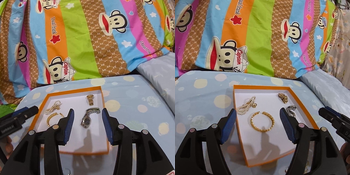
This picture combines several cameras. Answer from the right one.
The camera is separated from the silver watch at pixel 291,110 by 9.3 inches.
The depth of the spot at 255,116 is 7.9 inches.
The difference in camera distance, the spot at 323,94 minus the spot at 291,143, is 7.6 inches.
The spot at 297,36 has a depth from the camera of 19.6 inches.
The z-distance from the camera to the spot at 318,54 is 25.7 inches.
